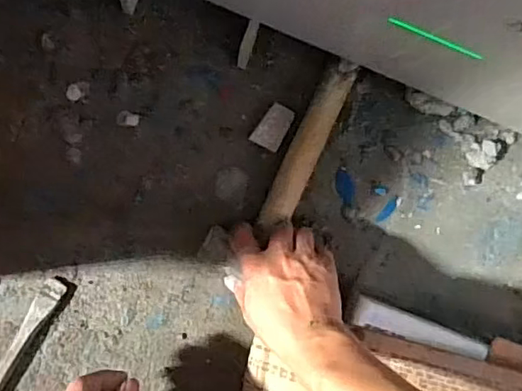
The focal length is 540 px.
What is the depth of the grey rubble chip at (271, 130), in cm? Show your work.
Endpoints: (284, 105), (261, 147)
True size ≈ 4.9 cm
Size in pixels = √((284 − 261)² + (147 − 105)²) = 48 px
Distance from the camera = focal length × true size ÷ size in pixels = 540 × 4.9 ÷ 48 = 55.1 cm
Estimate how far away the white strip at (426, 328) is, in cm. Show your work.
Endpoints: (353, 309), (488, 347)
True size ≈ 13.6 cm
Size in pixels = √((488 − 353)² + (347 − 309)²) = 140 px
Distance from the camera = focal length × true size ÷ size in pixels = 540 × 13.6 ÷ 140 = 52.5 cm
